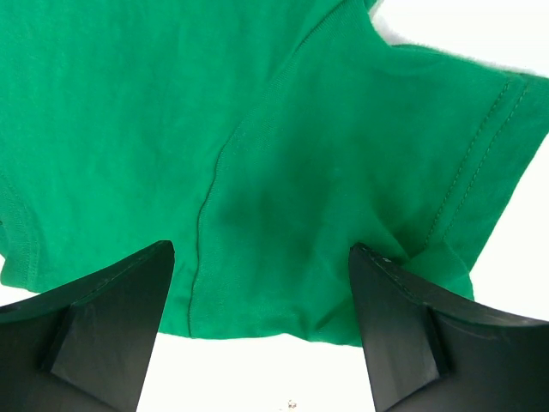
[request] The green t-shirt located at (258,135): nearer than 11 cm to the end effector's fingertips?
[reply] Yep
